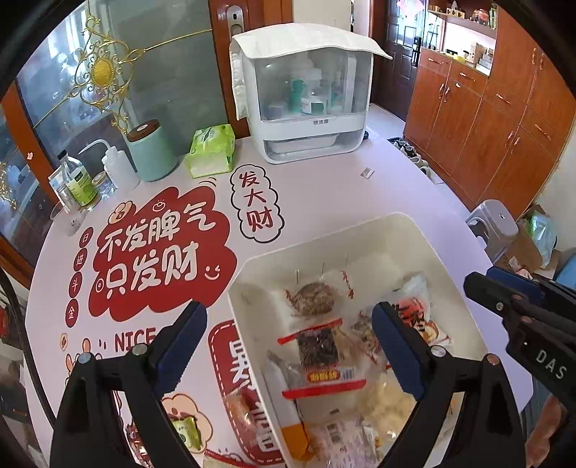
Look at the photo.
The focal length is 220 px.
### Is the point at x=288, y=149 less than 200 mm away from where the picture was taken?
No

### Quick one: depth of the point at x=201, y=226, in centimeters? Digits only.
37

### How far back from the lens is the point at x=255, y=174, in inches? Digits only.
17

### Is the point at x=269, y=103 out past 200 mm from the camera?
Yes

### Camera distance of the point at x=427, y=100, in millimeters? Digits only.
1271

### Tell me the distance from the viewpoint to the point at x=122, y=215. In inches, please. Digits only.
16

